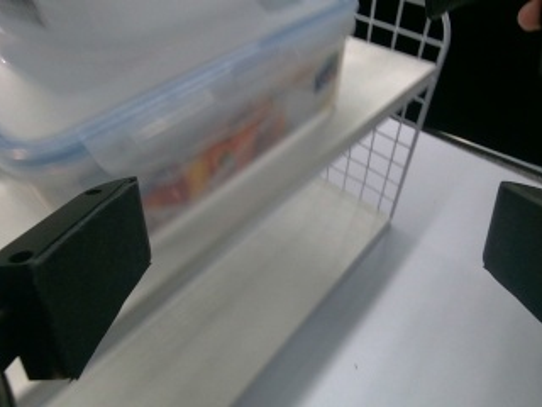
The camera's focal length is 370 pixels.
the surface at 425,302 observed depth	14.3 inches
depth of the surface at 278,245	15.7 inches
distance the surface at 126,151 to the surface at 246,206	2.8 inches
